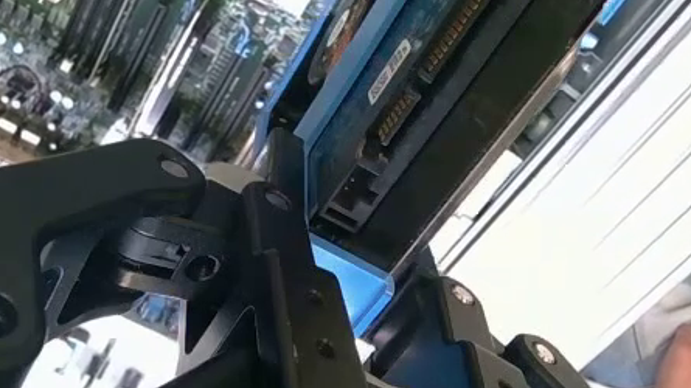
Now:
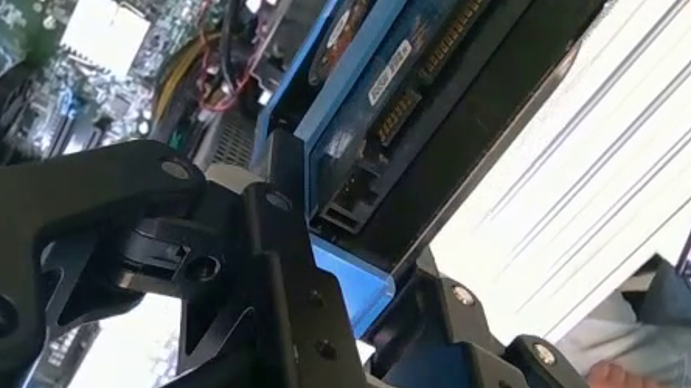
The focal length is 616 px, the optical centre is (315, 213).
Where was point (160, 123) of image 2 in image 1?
hidden
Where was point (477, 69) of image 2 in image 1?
moved
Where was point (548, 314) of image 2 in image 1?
[668, 262]
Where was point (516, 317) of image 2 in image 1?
[636, 265]
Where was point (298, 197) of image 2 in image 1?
on the gripper
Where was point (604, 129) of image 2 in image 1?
out of view
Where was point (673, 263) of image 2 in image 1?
out of view
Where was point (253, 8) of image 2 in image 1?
out of view
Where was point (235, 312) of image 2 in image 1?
on the gripper
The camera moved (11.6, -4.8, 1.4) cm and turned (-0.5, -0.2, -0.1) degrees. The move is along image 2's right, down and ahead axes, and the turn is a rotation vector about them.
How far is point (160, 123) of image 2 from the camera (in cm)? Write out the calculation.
Match in image 1: hidden, so can't triangulate
Estimated depth ~ 35.5 cm
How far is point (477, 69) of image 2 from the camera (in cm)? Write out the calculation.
Match in image 1: it moved, so can't triangulate
Estimated depth ~ 11.1 cm
